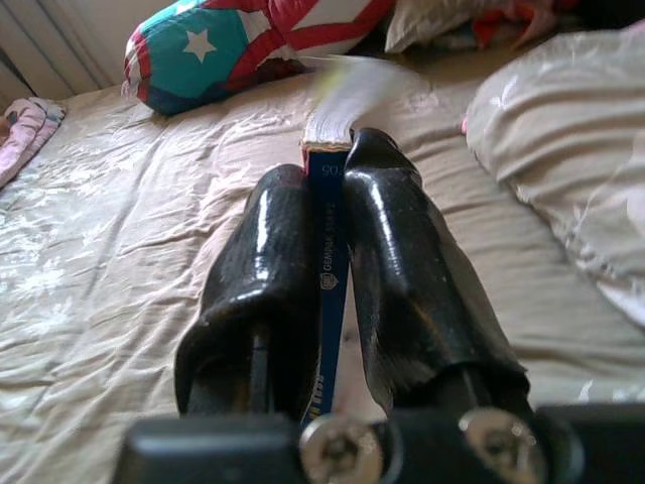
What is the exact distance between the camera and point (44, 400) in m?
0.418

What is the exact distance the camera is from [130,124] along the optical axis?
1.007 m

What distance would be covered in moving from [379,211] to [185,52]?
976 millimetres

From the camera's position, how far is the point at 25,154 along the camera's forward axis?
94.8 cm

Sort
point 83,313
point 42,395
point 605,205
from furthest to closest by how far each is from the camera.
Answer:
1. point 83,313
2. point 42,395
3. point 605,205

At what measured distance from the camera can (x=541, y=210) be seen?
1.373ft

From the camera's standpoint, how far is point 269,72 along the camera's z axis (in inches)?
37.93

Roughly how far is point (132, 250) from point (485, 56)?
0.735 meters

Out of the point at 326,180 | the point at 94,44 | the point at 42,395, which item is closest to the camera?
the point at 326,180

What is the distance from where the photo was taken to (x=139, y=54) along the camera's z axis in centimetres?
90.9

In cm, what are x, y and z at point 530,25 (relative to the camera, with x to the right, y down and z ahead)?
(40.6, -40.6, 76.1)

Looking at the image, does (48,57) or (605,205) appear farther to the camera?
(48,57)

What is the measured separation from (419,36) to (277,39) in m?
0.330

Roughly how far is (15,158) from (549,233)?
1.069 metres

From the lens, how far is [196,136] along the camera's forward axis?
847 millimetres

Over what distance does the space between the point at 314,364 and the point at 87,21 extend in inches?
59.05

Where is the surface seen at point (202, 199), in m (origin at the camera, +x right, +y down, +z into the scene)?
(-0.191, -0.064, 0.659)

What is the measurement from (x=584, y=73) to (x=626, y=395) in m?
0.342

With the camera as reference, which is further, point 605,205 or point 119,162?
point 119,162

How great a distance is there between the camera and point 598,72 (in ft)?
1.423

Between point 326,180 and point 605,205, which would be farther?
point 605,205

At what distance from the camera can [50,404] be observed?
0.411 m

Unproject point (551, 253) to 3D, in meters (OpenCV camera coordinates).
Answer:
(0.237, 0.016, 0.405)
